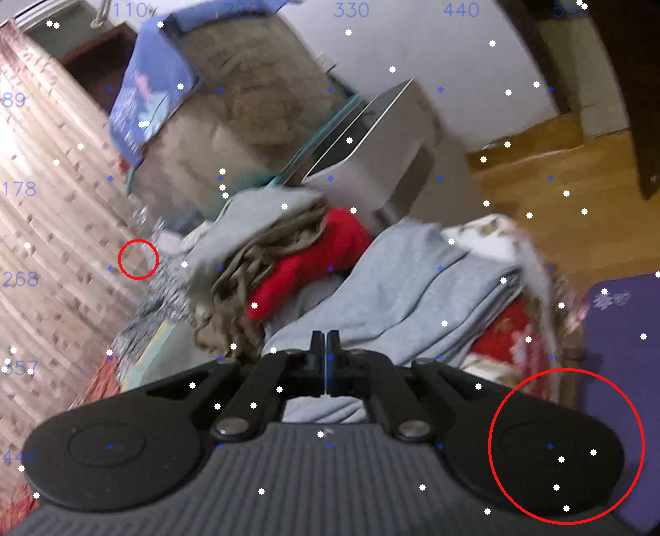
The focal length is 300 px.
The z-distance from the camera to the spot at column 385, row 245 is 15.1 inches.
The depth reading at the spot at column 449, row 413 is 2.4 inches.
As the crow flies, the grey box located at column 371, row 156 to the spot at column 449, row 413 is 19.8 inches.
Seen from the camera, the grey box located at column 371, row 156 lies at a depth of 20.2 inches.
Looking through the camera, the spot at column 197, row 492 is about 1.4 inches away.
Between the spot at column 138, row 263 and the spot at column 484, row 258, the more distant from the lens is the spot at column 138, row 263.
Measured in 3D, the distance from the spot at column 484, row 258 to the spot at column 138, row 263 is 55.1 inches.
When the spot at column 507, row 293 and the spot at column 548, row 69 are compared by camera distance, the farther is the spot at column 548, row 69.
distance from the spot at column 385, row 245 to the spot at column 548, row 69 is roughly 43.1 inches
